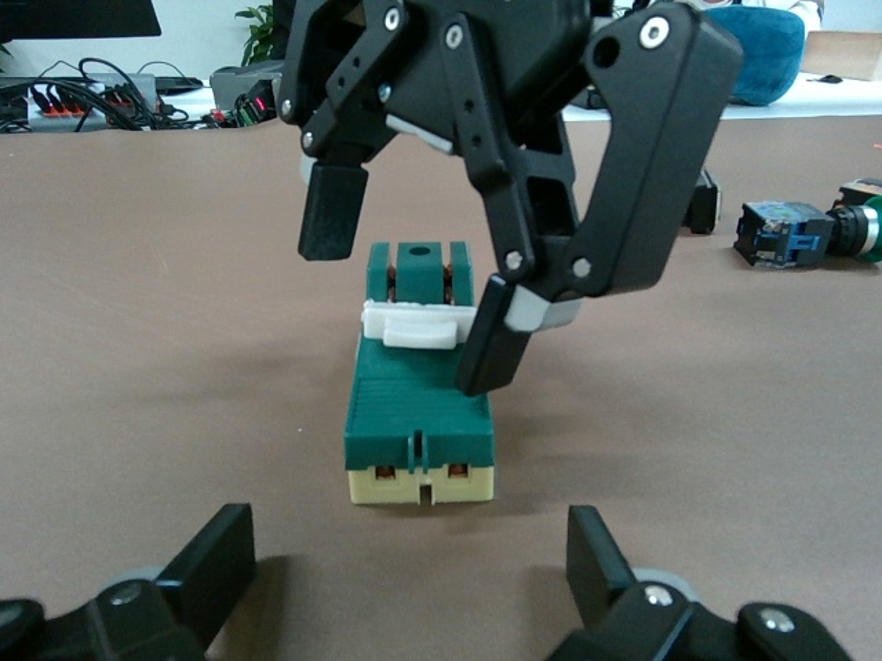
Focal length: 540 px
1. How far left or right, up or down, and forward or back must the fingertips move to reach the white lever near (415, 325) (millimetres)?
1 to the right, then 65 up, then 13 forward
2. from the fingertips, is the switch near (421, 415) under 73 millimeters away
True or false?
True.
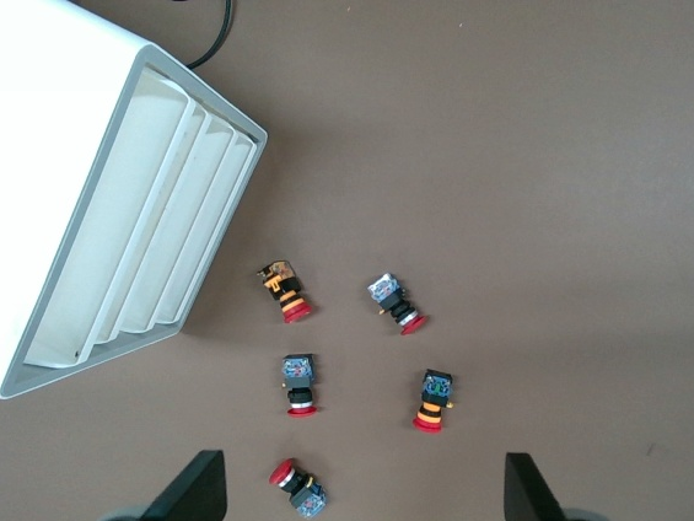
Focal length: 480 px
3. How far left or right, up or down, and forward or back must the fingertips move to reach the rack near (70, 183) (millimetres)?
217 to the left, then 129 up, then 178 forward
